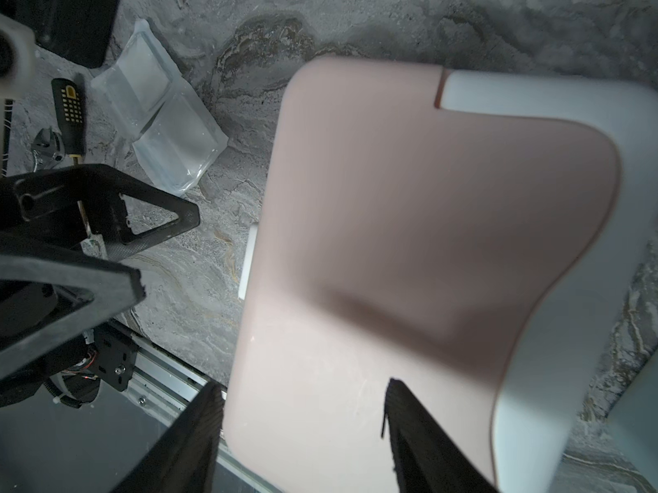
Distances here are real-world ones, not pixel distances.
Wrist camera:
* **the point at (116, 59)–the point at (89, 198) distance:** 11in.
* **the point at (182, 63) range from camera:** 12in.
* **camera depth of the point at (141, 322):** 14in.
